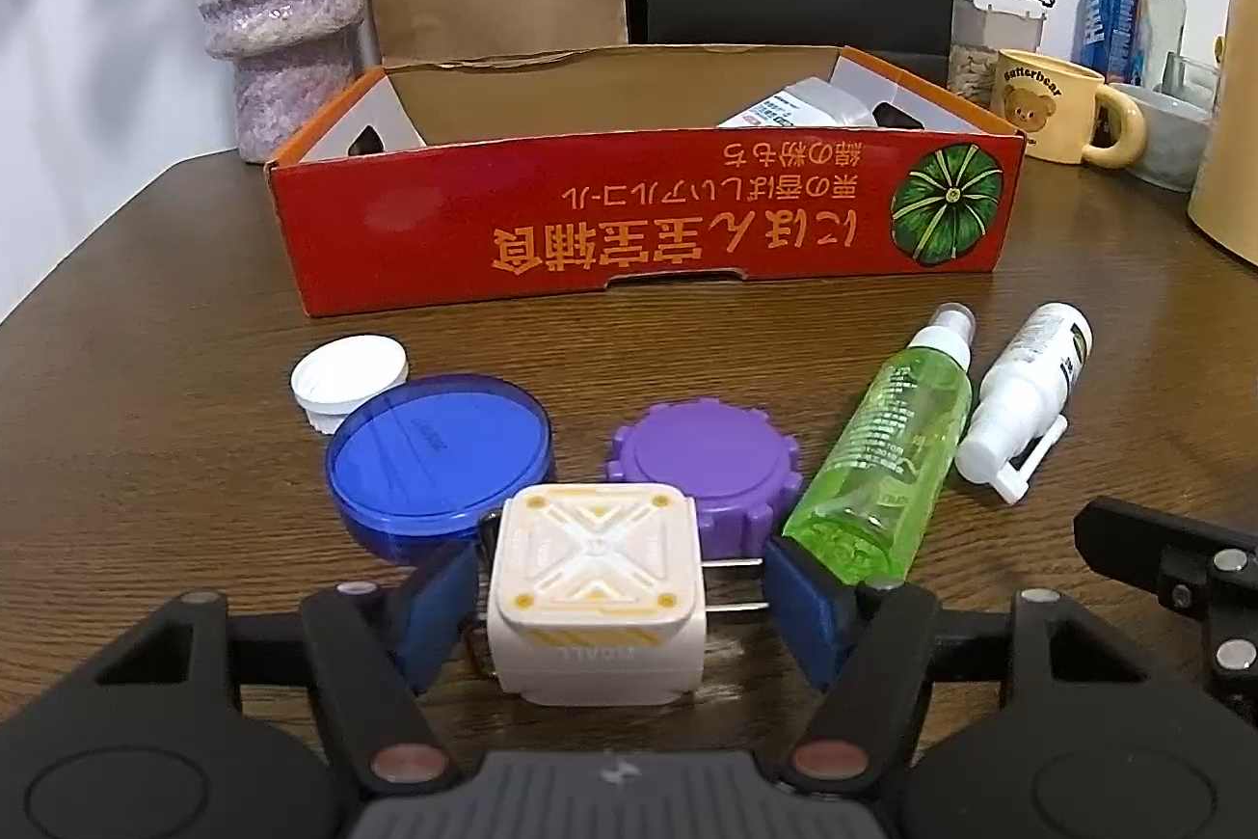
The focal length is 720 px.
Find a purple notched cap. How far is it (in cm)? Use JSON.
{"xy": [705, 456], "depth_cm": 19.0}
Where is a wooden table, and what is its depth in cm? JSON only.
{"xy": [97, 408], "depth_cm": 24.5}
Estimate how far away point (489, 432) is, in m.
0.204
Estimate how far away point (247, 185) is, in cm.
46.6
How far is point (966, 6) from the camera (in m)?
0.496
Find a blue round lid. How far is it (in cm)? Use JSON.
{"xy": [440, 456], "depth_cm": 19.6}
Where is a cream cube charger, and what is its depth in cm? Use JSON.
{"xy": [594, 591], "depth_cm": 13.0}
